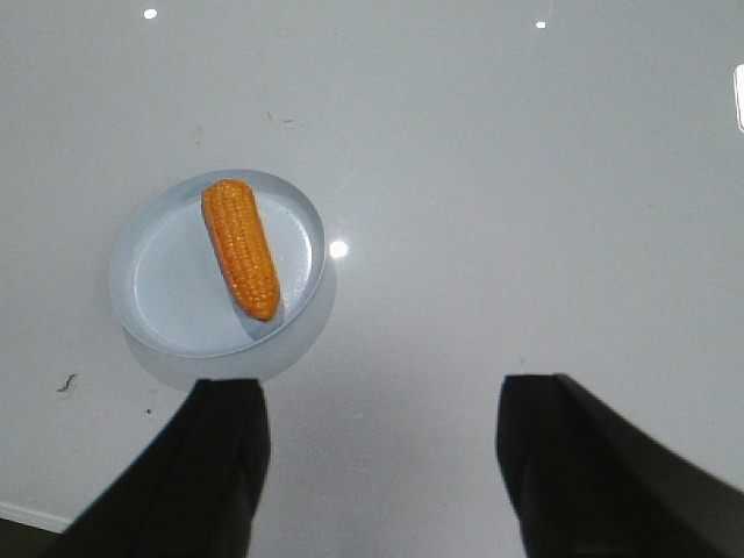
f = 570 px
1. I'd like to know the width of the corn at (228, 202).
My estimate is 0.040 metres.
